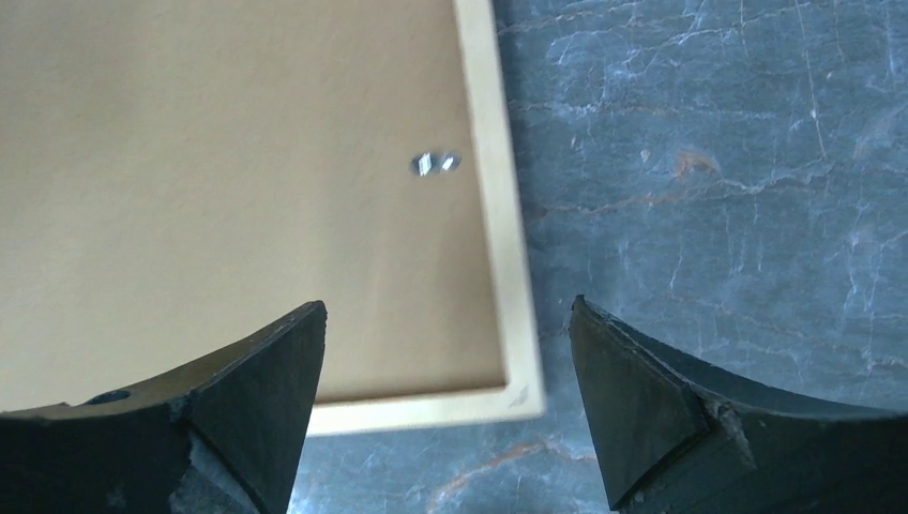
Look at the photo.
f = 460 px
How far away is the brown backing board at pixel (218, 125) from the hand's fingertips? Reply in plain English.
Around 16.2cm, I'd say.
